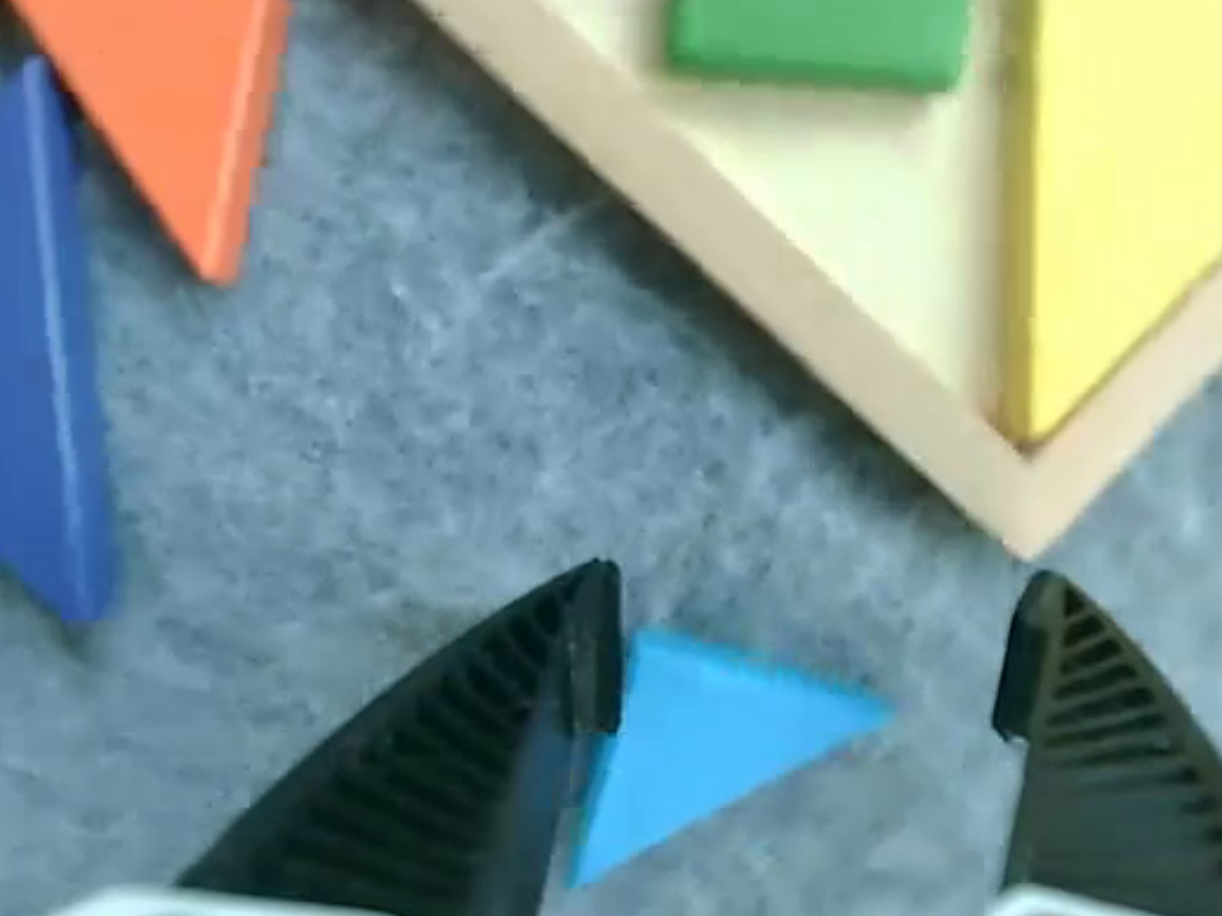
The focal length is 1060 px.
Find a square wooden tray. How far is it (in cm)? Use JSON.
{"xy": [839, 210], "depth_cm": 13.2}
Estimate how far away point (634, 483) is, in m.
0.137
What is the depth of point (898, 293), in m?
0.134
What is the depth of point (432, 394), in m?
0.134
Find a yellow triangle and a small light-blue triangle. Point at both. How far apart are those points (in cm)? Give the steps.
Yellow triangle: pixel (1216, 15), depth: about 12.6 cm
Small light-blue triangle: pixel (719, 724), depth: about 13.1 cm
Offset in the image plane: about 10.4 cm
Depth offset = 13.1 - 12.6 = 0.5 cm
Total distance = sqrt(offset in the image plane^2 + depth offset^2) = sqrt(10.4^2 + 0.5^2) = 10.4 cm
